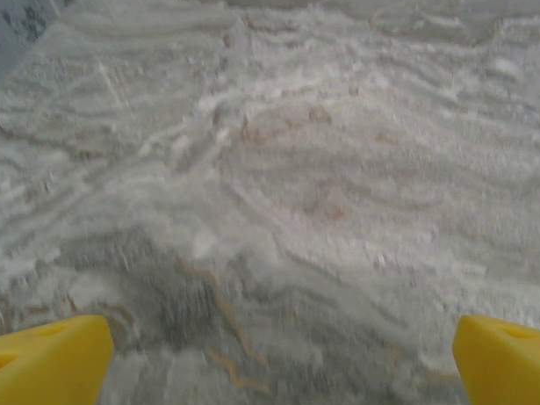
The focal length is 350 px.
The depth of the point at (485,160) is 7 inches.
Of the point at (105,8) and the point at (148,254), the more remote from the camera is the point at (105,8).
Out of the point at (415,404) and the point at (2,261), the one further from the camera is the point at (2,261).
